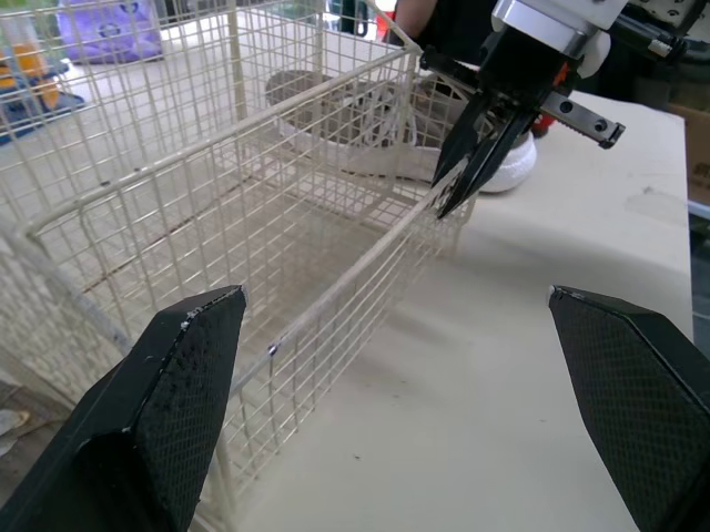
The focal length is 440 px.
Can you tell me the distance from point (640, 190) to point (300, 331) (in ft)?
1.37

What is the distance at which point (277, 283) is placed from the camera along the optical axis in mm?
284

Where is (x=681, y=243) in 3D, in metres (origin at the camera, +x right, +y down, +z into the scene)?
(0.280, -0.018, 0.368)

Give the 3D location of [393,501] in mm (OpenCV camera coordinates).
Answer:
(17, 105, 191)

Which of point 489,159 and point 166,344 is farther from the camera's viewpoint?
point 489,159

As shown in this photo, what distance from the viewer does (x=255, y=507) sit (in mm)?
183

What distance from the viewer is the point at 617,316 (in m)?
0.07

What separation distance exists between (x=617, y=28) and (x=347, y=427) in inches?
9.12

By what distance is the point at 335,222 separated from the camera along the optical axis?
334mm

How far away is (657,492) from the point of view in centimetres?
6.5

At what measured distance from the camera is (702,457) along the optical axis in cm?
5.6

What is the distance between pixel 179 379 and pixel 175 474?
0.56 inches

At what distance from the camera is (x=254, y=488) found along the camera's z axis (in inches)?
7.42

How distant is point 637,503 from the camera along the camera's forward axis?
6.9 centimetres

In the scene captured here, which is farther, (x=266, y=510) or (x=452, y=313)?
(x=452, y=313)

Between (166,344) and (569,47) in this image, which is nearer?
(166,344)

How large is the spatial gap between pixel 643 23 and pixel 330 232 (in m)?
0.22

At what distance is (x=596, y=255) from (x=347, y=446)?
0.25 m

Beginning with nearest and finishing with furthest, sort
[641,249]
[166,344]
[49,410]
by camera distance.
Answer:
[166,344] → [49,410] → [641,249]

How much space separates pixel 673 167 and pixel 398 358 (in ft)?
1.38

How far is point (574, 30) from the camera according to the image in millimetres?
185

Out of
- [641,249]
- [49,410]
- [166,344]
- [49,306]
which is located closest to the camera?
[166,344]

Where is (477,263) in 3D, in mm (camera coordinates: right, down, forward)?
(88, -1, 313)
